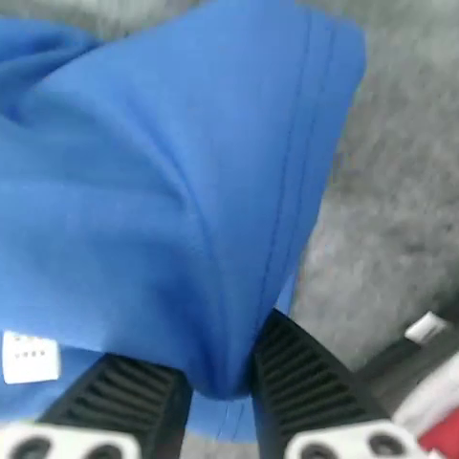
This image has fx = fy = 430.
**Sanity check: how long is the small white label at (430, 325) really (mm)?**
It's about 15mm long.

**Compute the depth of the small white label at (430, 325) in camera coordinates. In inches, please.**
6.9in from the camera.

